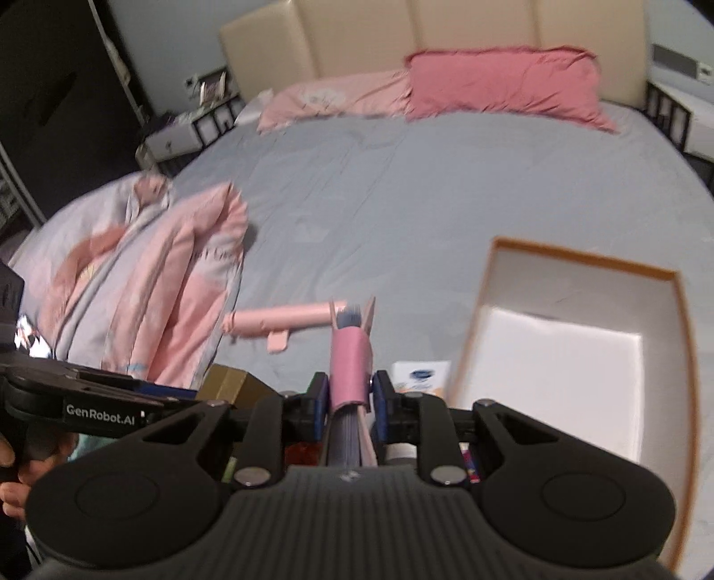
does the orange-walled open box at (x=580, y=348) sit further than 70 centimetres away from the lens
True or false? False.
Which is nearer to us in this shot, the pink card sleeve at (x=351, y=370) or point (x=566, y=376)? The pink card sleeve at (x=351, y=370).
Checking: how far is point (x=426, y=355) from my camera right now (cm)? Around 38.6 centimetres.
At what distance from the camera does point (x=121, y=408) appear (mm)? Around 115 millimetres.
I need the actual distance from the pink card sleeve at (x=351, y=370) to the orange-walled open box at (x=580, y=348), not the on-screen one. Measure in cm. Around 33.0 centimetres.
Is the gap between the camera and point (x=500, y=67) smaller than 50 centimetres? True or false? False.
